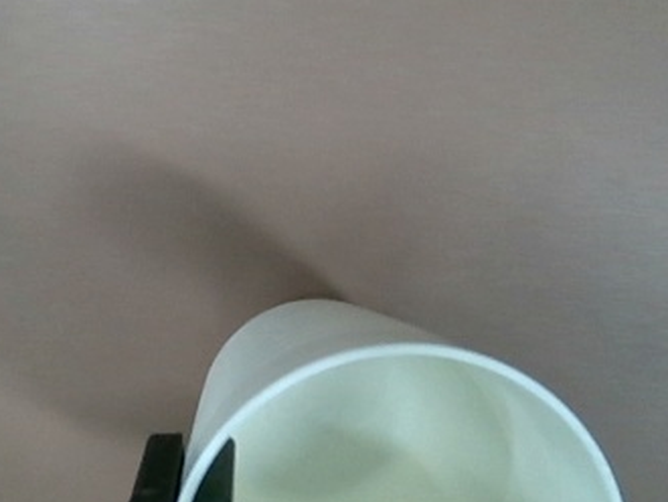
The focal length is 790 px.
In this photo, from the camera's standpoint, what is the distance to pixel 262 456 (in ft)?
0.71

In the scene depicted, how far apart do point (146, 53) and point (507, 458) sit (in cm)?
13.4

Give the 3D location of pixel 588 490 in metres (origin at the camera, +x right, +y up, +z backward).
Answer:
(0.049, -0.047, -0.162)

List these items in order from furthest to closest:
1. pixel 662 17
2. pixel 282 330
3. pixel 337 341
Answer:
pixel 662 17 > pixel 282 330 > pixel 337 341

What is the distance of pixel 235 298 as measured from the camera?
0.706 feet

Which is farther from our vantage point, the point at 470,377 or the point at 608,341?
the point at 608,341

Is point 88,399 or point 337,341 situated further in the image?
point 88,399

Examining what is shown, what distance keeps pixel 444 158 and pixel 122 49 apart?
90mm

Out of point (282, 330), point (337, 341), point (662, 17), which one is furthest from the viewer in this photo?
point (662, 17)

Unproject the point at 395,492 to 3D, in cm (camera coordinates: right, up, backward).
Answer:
(1.6, -6.4, -21.6)

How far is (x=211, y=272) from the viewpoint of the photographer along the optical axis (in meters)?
0.21

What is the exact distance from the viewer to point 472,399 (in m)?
0.21

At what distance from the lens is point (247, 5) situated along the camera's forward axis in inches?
7.86

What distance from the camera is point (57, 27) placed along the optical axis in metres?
0.20

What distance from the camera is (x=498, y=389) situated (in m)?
0.19

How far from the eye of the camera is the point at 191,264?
0.696 feet

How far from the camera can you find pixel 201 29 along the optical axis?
0.20 metres

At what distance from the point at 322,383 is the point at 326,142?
65 mm

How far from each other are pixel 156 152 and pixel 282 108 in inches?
1.39

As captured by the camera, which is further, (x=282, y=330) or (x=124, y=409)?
(x=124, y=409)

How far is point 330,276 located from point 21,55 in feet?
0.33

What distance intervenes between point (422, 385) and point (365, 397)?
16 mm

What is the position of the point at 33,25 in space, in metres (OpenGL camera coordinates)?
(-0.078, 0.059, -0.195)
